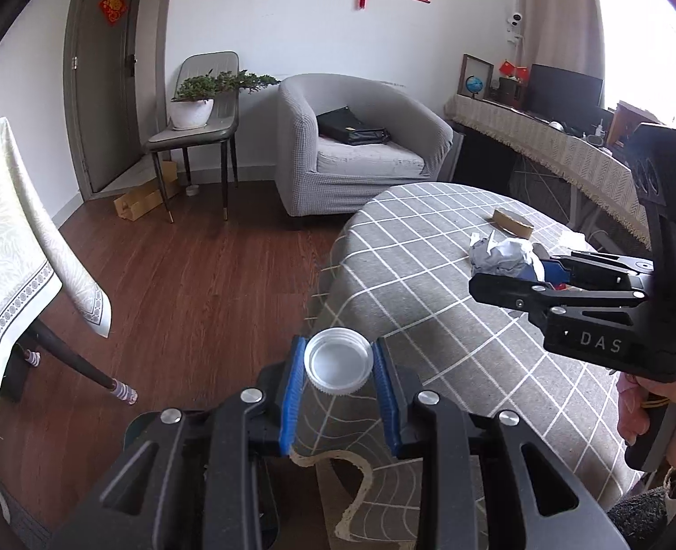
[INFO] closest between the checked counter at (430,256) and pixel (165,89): checked counter at (430,256)
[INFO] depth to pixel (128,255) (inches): 37.9
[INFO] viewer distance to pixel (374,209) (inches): 11.9
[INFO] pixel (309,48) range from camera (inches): 43.2
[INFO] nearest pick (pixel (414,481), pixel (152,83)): pixel (414,481)
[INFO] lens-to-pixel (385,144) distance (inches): 45.6
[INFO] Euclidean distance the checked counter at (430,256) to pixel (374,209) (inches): 3.6
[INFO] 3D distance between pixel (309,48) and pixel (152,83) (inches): 67.9
